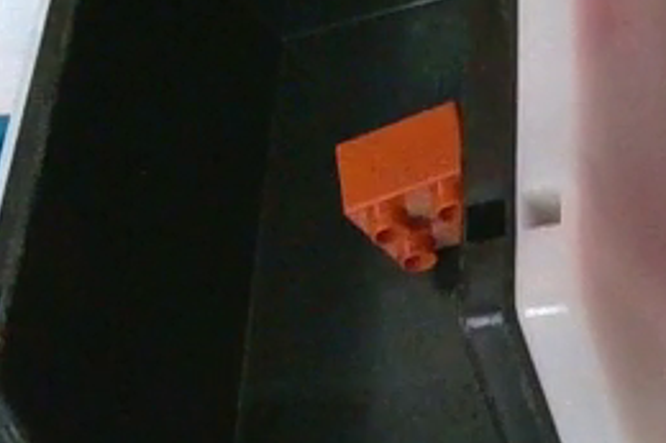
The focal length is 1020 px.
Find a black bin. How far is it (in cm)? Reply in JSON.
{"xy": [203, 372], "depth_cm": 25.7}
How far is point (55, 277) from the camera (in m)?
0.219
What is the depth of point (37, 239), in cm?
21.6
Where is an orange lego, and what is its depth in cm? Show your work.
Position in the image: (400, 167)
Opposite edges: (398, 121), (398, 262)
Size in pixels = 262 - 121 = 141 px
Real size ~ 3.4 cm
Distance from the camera = focal length * real size / size in pixels = 1020 * 3.4 / 141 = 24.6 cm
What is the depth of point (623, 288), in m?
0.174
